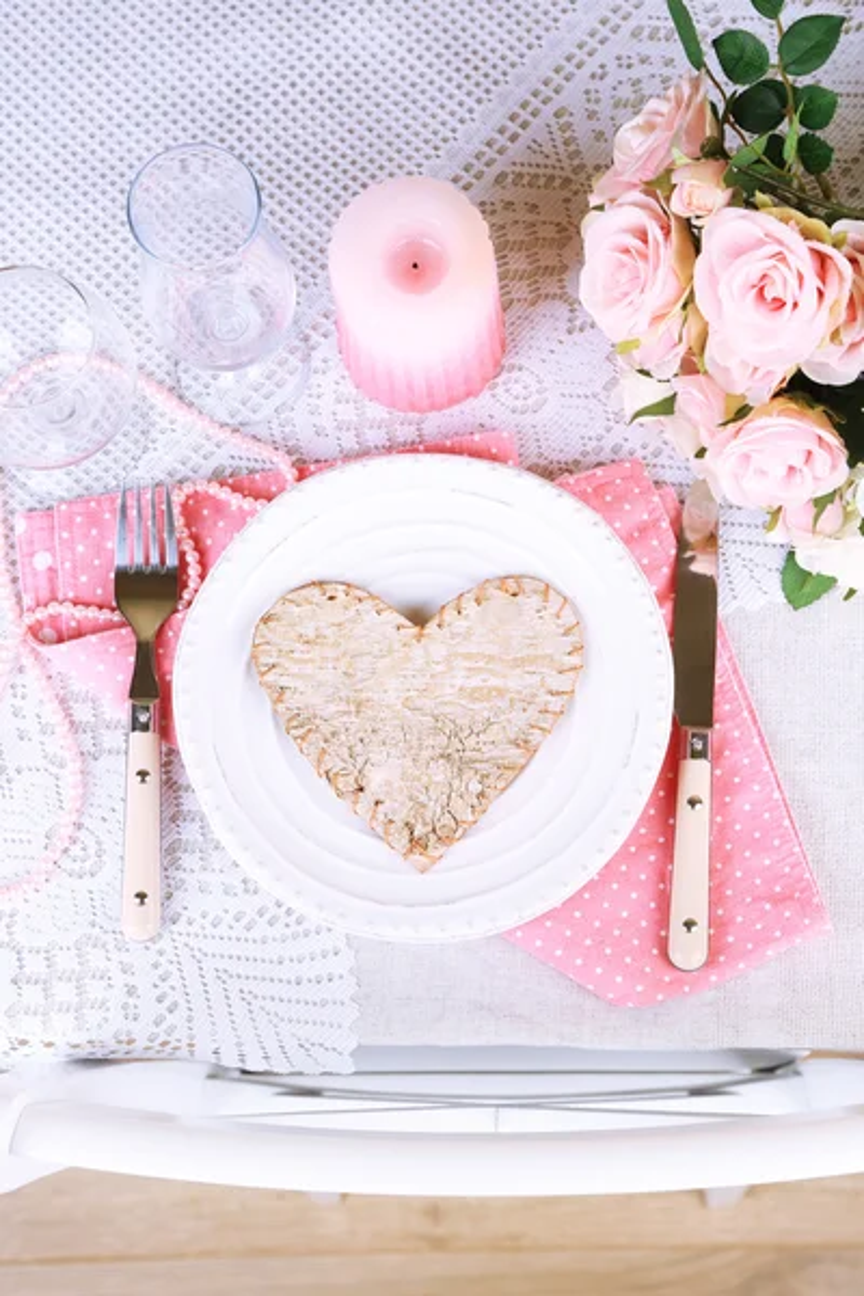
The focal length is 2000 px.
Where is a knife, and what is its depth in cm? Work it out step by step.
Location: (694, 724)
Endpoints: (690, 970), (698, 482)
Apparent size = √((698 - 690)² + (970 - 482)²) = 488 px
True size ≈ 21.0 cm
Depth = focal length · true size / apparent size = 2000 · 21.0 / 488 = 86.1 cm
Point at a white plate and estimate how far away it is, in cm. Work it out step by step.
Location: (422, 573)
Endpoints: (309, 910), (538, 478)
Apparent size = √((538 - 309)² + (910 - 478)²) = 489 px
True size ≈ 21.1 cm
Depth = focal length · true size / apparent size = 2000 · 21.1 / 489 = 86.3 cm
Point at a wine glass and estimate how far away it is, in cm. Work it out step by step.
Location: (217, 281)
Endpoints: (176, 147), (260, 420)
Apparent size = √((260 - 176)² + (420 - 147)²) = 286 px
True size ≈ 12.9 cm
Depth = focal length · true size / apparent size = 2000 · 12.9 / 286 = 90.2 cm
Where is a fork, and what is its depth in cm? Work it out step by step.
Location: (145, 746)
Endpoints: (141, 936), (154, 487)
Apparent size = √((154 - 141)² + (936 - 487)²) = 449 px
True size ≈ 19.8 cm
Depth = focal length · true size / apparent size = 2000 · 19.8 / 449 = 88.2 cm
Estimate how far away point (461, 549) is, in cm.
88.5
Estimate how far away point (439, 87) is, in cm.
93.9
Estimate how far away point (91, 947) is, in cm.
87.7
